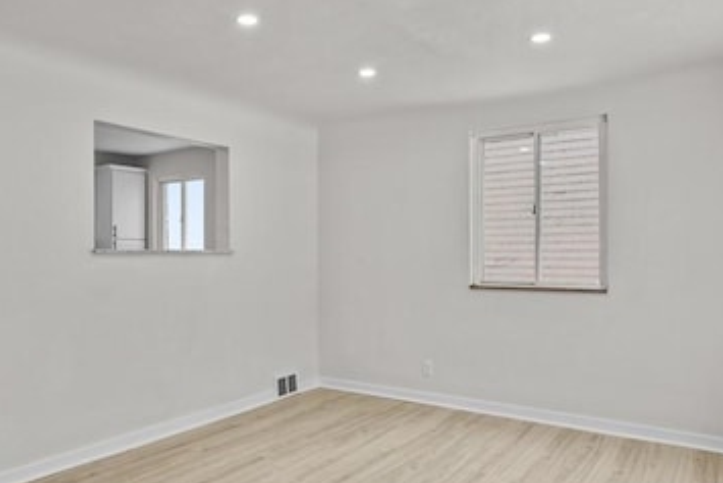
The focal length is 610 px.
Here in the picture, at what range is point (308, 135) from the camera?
5667 mm

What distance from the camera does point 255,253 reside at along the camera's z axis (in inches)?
198

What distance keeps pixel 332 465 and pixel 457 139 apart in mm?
2806

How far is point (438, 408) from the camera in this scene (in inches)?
197

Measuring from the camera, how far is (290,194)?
5.42 meters

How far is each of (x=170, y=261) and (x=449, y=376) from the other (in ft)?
8.08

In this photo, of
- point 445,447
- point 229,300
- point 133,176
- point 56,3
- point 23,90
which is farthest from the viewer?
point 133,176

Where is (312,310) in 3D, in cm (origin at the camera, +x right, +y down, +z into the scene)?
(-48, 66, 568)

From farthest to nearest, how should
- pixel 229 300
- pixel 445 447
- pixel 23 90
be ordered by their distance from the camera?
pixel 229 300
pixel 445 447
pixel 23 90

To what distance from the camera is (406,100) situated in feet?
16.0

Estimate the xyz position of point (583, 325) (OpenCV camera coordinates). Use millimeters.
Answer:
(1591, 614, 4555)

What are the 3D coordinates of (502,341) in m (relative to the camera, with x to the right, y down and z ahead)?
(1.09, 0.79, 4.87)

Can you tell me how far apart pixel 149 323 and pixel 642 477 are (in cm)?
320

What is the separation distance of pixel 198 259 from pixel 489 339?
2.38 m

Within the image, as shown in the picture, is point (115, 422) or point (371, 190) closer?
point (115, 422)

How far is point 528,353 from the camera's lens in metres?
4.75

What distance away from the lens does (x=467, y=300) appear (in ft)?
16.5

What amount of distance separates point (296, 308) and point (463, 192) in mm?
1790

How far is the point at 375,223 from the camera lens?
5.46 metres

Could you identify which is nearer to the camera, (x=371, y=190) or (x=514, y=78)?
(x=514, y=78)

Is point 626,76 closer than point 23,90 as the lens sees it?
No

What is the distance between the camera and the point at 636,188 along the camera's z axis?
14.4 feet

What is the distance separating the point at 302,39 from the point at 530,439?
302 cm
